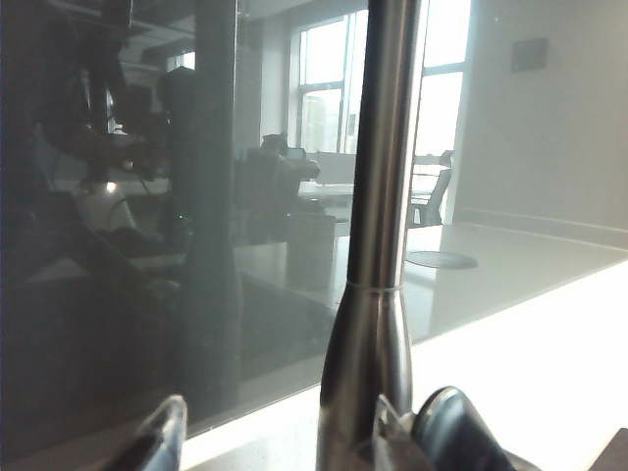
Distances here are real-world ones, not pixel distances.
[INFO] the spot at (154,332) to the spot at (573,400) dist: 37.1 cm
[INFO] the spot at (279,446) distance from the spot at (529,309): 37.4 cm
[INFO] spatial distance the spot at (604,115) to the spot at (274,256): 57.6 cm
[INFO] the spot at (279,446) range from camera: 23.5 cm
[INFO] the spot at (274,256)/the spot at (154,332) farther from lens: The spot at (274,256)
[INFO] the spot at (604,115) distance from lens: 61.2 cm
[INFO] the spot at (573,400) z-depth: 39.9 cm
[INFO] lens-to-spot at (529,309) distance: 50.6 cm
